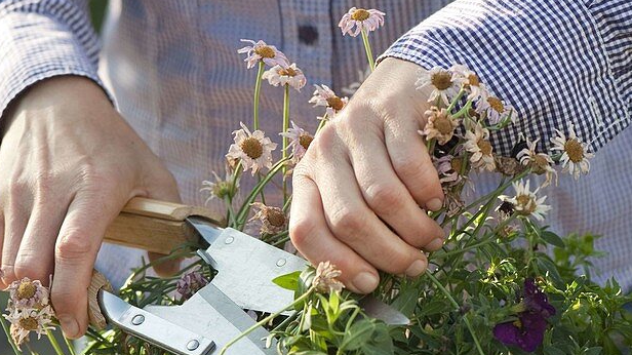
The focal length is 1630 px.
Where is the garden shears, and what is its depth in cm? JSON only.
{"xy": [213, 304], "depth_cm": 91.8}
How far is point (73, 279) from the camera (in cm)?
95.1
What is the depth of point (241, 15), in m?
1.280
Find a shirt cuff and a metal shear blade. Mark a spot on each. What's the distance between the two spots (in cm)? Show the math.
Shirt cuff: at (527, 54), depth ≈ 94.1 cm
Metal shear blade: at (220, 343), depth ≈ 89.4 cm
Offset across the image ≈ 24.0 cm
Depth offset = 94.1 - 89.4 = 4.7 cm
Distance = √(offset across the image² + depth offset²) = √(24.0² + 4.7²) = 24.5 cm
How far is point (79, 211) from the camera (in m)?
0.974
